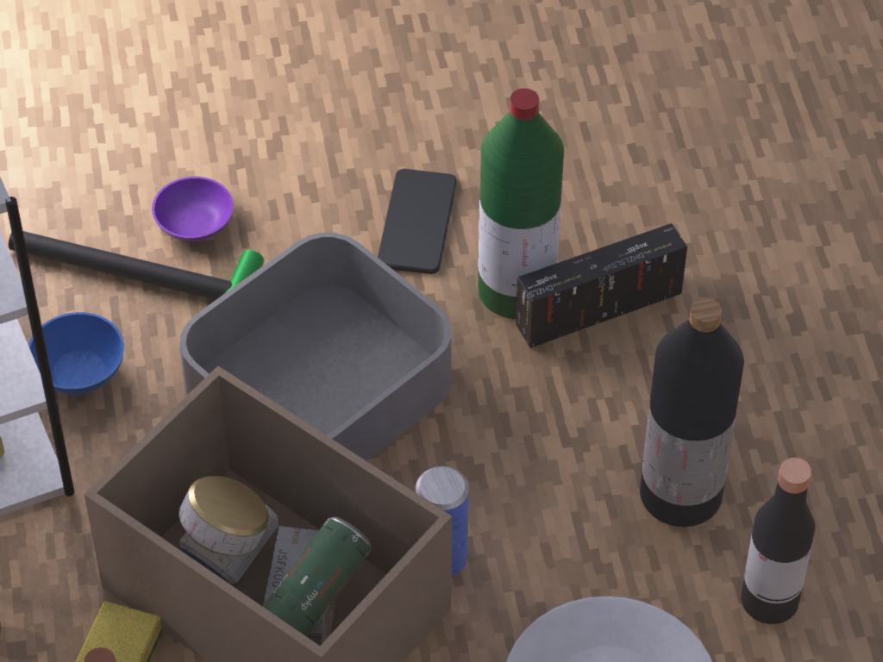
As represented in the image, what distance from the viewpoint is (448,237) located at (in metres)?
2.89

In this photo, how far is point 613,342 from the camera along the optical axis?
279.3cm

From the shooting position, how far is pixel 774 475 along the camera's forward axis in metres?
2.68

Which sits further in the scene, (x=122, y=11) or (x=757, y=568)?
(x=122, y=11)

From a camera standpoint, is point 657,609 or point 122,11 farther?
point 122,11

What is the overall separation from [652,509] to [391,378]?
328 millimetres

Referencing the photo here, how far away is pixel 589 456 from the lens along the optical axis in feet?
8.85

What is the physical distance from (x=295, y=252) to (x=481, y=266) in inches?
8.13

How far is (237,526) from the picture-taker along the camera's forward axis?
2.46 m

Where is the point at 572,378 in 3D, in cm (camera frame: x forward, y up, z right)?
(276.2, -5.3, 14.3)

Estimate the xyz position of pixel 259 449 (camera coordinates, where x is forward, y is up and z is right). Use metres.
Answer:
(2.602, -0.123, -0.188)

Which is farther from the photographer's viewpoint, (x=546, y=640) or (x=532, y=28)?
(x=532, y=28)

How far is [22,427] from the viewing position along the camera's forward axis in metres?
2.70

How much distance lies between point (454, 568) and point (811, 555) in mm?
374

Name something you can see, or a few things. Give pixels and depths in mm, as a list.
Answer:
- bowl (192, 208): 2907 mm

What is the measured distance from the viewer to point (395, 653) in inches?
98.81

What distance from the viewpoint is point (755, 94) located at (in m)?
3.03

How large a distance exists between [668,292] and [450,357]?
278 mm
